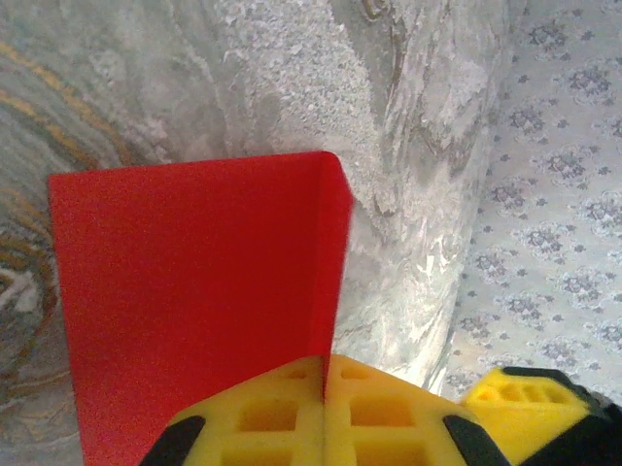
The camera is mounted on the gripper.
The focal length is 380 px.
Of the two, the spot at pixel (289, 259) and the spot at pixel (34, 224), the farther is the spot at pixel (289, 259).
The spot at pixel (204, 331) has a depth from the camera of 111 millimetres.
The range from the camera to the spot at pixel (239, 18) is 98 millimetres.
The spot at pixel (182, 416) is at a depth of 64 millimetres.
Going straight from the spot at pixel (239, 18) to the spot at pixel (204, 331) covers 86 millimetres.
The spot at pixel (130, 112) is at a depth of 80 millimetres.
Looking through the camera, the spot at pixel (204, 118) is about 97 millimetres away.
